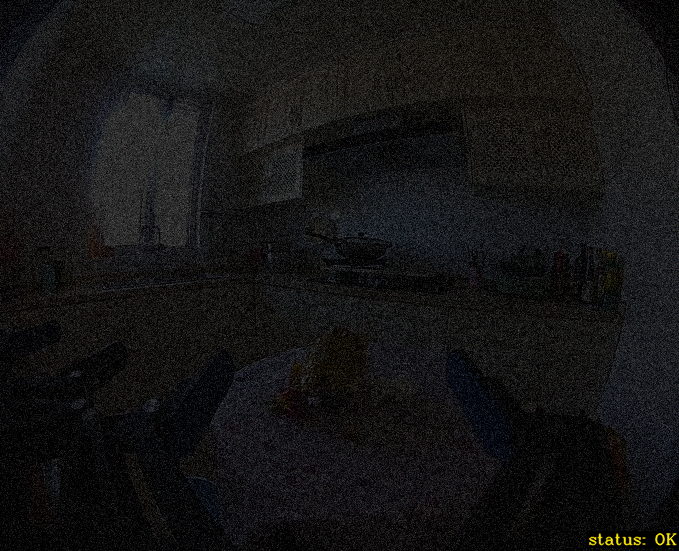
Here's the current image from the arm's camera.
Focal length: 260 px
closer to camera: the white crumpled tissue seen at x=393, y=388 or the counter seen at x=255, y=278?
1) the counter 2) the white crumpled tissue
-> 2) the white crumpled tissue
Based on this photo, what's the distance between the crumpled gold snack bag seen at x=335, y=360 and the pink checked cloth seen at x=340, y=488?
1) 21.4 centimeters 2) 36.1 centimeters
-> 1) 21.4 centimeters
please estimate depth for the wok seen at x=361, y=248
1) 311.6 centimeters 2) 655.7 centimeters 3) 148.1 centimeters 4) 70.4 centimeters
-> 3) 148.1 centimeters
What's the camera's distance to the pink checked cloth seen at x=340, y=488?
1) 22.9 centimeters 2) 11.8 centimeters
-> 1) 22.9 centimeters
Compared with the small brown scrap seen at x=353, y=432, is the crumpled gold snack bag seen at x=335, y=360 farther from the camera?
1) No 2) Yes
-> 2) Yes
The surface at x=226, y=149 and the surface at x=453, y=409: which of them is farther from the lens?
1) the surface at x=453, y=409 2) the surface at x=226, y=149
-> 2) the surface at x=226, y=149
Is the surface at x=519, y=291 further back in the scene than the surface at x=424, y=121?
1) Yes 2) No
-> 2) No
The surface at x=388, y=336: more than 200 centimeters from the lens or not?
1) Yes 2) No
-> 2) No
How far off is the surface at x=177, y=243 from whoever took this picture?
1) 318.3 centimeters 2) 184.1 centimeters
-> 2) 184.1 centimeters
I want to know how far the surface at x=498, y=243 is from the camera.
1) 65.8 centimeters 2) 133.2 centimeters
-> 2) 133.2 centimeters
